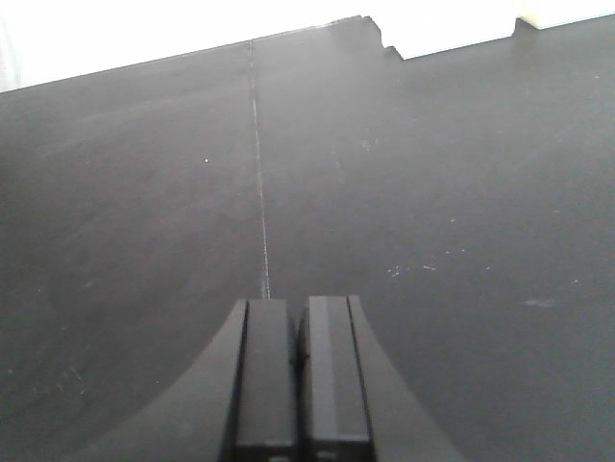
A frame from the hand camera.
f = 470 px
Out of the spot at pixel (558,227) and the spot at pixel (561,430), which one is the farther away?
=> Farther: the spot at pixel (558,227)
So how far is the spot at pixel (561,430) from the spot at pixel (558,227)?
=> The distance is about 138 millimeters.
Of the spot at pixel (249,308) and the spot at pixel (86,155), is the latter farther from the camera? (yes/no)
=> Yes
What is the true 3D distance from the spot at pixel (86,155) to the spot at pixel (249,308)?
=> About 467 millimeters.
